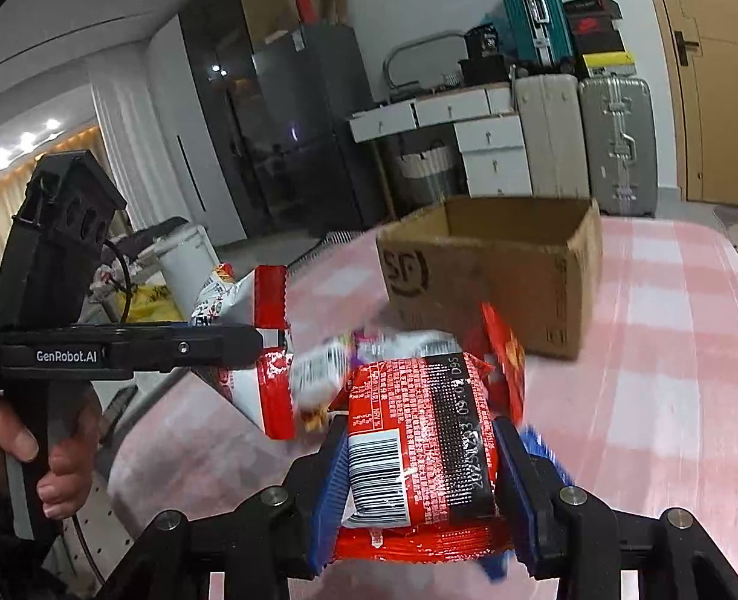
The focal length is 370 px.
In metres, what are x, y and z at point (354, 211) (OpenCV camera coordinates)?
(-0.113, -0.633, 2.629)

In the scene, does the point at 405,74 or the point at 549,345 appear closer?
the point at 549,345

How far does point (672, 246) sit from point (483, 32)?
189.0 centimetres

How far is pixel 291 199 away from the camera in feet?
9.892

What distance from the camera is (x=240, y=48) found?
2.445 m

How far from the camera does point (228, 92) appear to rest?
2753 mm

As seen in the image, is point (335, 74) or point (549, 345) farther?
point (335, 74)

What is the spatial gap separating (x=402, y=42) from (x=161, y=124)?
107.79 inches

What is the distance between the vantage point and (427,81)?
227.5cm

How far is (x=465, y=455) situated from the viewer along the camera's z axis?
0.312 ft

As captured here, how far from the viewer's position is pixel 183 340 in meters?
0.126

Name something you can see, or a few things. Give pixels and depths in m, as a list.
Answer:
- red snack packet (429, 437): 0.101 m

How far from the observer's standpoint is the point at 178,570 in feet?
0.173

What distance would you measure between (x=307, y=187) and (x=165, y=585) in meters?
2.900

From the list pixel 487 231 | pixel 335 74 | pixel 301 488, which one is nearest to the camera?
pixel 301 488

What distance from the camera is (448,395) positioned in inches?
4.30

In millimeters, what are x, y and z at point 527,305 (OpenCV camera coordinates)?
(142, 4, 312)

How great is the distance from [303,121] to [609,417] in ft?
8.827
